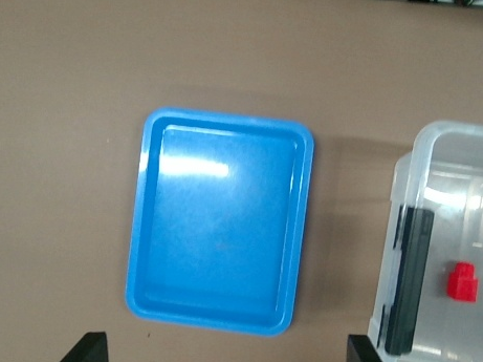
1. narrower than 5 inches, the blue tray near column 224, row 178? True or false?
False.
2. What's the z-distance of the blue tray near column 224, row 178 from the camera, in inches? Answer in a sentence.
From the lens, the blue tray near column 224, row 178 is about 25.6 inches away.
